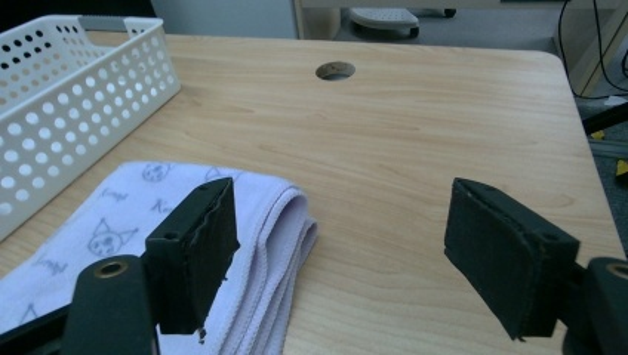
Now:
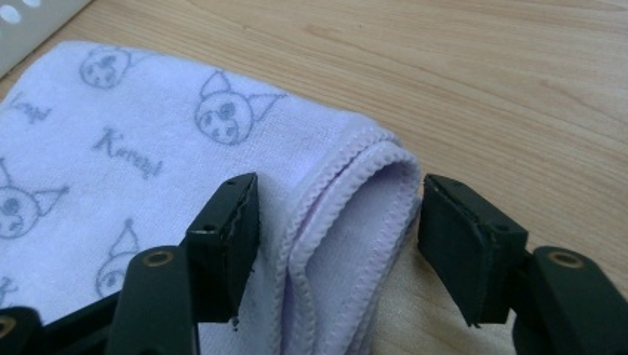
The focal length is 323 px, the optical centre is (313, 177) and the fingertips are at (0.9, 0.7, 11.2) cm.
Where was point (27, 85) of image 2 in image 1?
[111, 184]
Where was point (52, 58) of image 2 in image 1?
[124, 170]
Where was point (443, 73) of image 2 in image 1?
[333, 164]
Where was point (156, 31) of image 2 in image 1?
[168, 153]
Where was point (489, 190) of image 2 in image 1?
[354, 217]
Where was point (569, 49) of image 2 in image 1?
[393, 148]
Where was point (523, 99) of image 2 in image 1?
[371, 174]
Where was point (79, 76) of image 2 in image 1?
[142, 177]
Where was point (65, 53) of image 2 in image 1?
[132, 167]
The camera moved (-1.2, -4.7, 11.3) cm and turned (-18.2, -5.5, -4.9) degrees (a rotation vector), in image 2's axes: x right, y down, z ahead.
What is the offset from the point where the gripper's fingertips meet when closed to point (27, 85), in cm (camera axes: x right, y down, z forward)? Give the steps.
Match in image 1: (111, 184)
Lens distortion: small
Corrected for the turn = (111, 184) rotated by (18.2, 5.5, 4.9) degrees = (147, 65)
Disparity in x = 147 - 27 = 120 px
Pixels from centre = 147 - 313 = -166 px
Depth = (focal length · move right - pixels from centre · move ahead) / disparity = (323 · (-1.2) - (-166) · 11.3) / 120 = (-387.6 - (-1875.8)) / 120 = 1488.2 / 120 = 12.4 cm
Right of the camera = (x - centre x) · depth / focal length = (27 - 313) · 12.4 / 323 = -11.0 cm
Down from the camera = (y - centre y) · depth / focal length = (85 - 177) · 12.4 / 323 = -3.5 cm
Offset = (right, down, depth) - fingertips = (-11.0, -3.5, 12.4) - (0.9, 0.7, 11.2) = (-11.9, -4.2, 1.2) cm
Between the fingers? no
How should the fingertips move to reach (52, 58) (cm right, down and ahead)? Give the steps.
Match in image 1: (124, 170)
Lens distortion: small
Corrected for the turn = (124, 170) rotated by (18.2, 5.5, 4.9) degrees = (159, 51)
Disparity in x = 159 - 52 = 107 px
Pixels from centre = 159 - 313 = -154 px
Depth = (focal length · move right - pixels from centre · move ahead) / disparity = (323 · (-1.2) - (-154) · 11.3) / 107 = (-387.6 - (-1740.2)) / 107 = 1352.6 / 107 = 12.6 cm
Right of the camera = (x - centre x) · depth / focal length = (52 - 313) · 12.6 / 323 = -10.2 cm
Down from the camera = (y - centre y) · depth / focal length = (58 - 177) · 12.6 / 323 = -4.6 cm
Offset = (right, down, depth) - fingertips = (-10.2, -4.6, 12.6) - (0.9, 0.7, 11.2) = (-11.1, -5.3, 1.4) cm
Between the fingers? no
